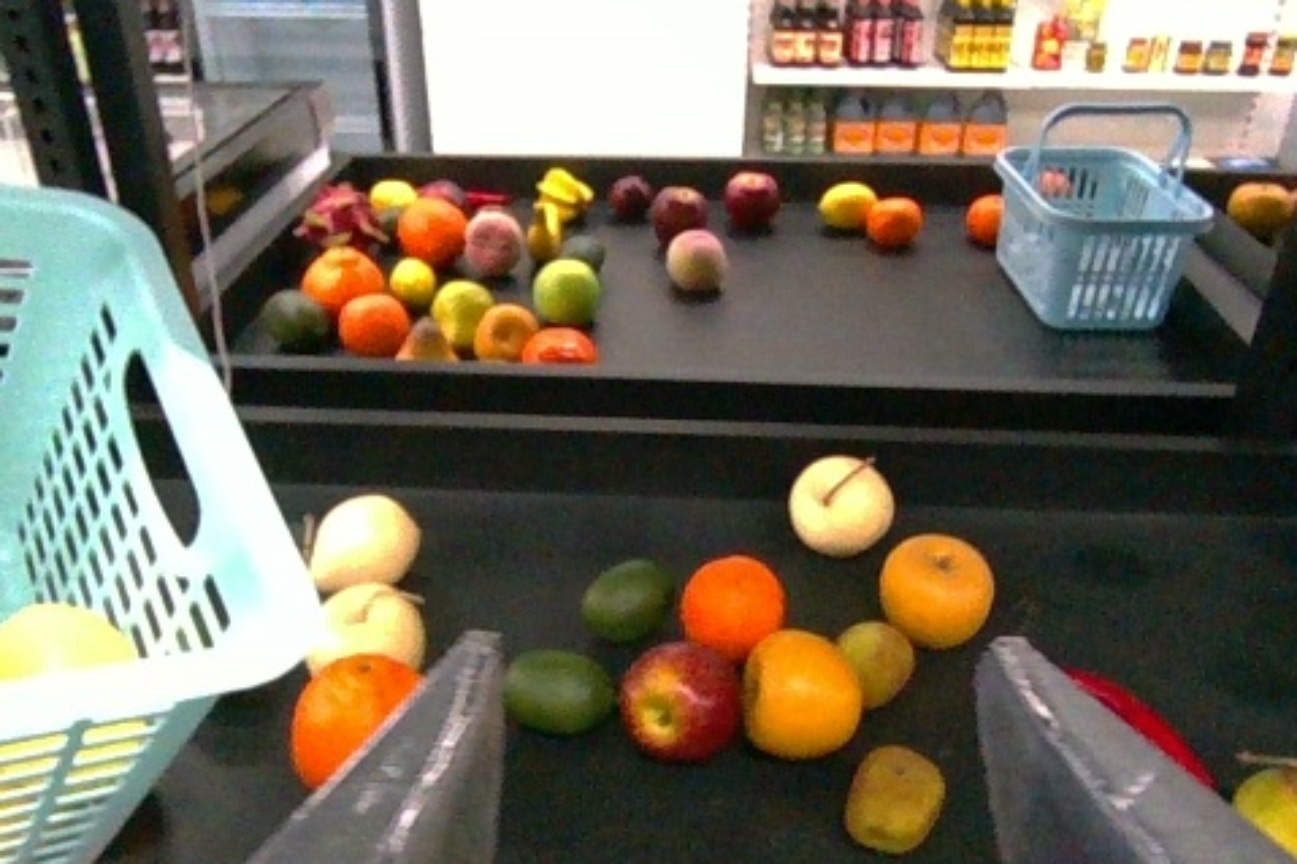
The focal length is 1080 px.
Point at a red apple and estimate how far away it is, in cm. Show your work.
Location: (683, 689)
Edge pixels: (621, 701), (740, 701)
Size in pixels = 740 - 621 = 119 px
Physical size ~ 7.9 cm
Distance from the camera = focal length * physical size / size in pixels = 1080 * 7.9 / 119 = 71.7 cm
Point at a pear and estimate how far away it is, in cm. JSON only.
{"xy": [1295, 800], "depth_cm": 62.4}
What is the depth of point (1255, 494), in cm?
97.8
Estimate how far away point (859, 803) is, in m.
0.666
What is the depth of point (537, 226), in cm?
144.1
